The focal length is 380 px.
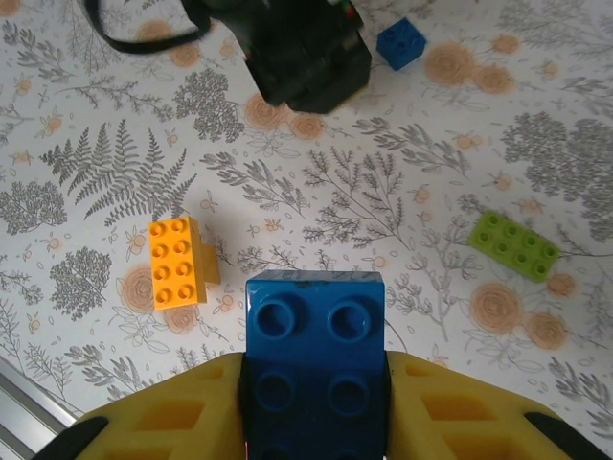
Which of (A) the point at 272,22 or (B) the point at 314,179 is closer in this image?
(A) the point at 272,22

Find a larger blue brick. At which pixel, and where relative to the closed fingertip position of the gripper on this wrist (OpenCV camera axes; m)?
(316,326), offset (0.000, -0.014, -0.010)

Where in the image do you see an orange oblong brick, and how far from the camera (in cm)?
[175, 261], 26.5 cm

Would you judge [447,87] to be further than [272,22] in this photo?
Yes

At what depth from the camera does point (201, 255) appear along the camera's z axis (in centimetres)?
28.7

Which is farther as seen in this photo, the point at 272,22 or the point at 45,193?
the point at 45,193

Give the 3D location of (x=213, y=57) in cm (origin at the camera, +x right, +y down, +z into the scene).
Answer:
(-9.4, -16.8, 36.5)

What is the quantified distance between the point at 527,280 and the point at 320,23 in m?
0.247

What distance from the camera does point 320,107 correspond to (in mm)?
252

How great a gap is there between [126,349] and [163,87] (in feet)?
0.802

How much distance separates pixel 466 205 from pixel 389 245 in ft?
0.244

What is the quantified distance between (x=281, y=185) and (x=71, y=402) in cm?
25.3

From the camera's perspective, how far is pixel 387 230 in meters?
0.316

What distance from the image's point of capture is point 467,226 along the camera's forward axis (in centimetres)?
31.1

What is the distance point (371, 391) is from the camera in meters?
0.082

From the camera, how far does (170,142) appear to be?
1.147ft

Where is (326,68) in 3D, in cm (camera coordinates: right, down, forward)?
(0.9, -8.7, 20.2)

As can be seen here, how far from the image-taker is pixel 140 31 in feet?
1.242

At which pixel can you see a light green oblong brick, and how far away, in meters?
(512,242), 0.295 meters

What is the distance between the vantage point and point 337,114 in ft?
1.120
